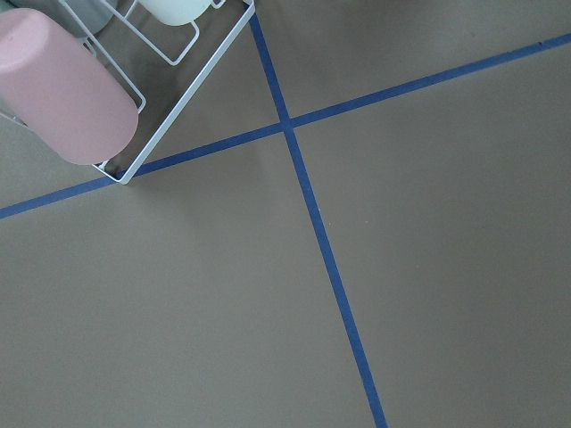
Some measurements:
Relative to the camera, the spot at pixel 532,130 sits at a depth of 40 cm.
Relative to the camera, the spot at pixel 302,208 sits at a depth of 41 cm.
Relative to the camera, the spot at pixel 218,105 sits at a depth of 42 cm.
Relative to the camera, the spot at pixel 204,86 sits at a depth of 42 cm.
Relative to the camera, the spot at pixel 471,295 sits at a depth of 39 cm.
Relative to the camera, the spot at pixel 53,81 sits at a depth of 28 cm.
